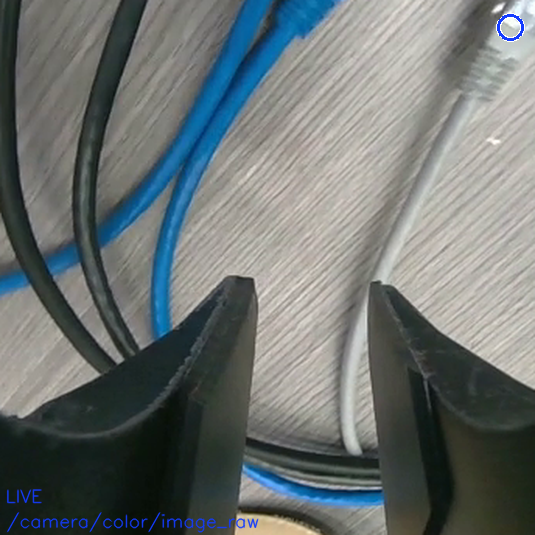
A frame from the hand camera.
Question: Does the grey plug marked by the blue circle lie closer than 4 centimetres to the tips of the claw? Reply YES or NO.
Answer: NO.

